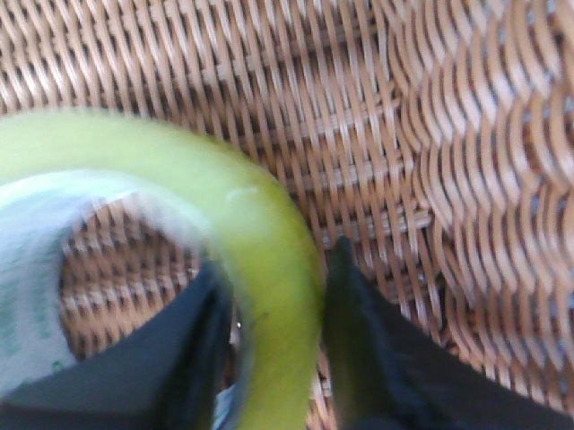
Prompt: Does pixel (x=428, y=26) lie beyond 5.6 centimeters of the camera? True or false?
Response: True

Prompt: Does pixel (x=201, y=257) lie beyond 20 centimeters of the camera? True or false?
Response: False

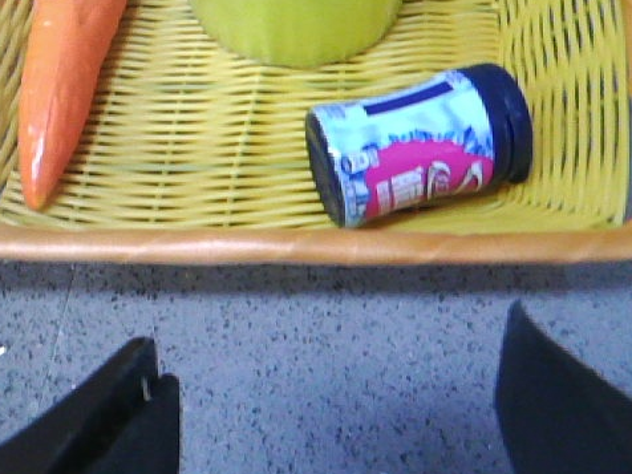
Prompt: Does pixel (x=449, y=381) lie beyond 10 centimeters of the camera? True or false?
Response: True

Prompt: Does pixel (x=349, y=82) lie beyond 20 centimeters of the camera? True or false?
Response: True

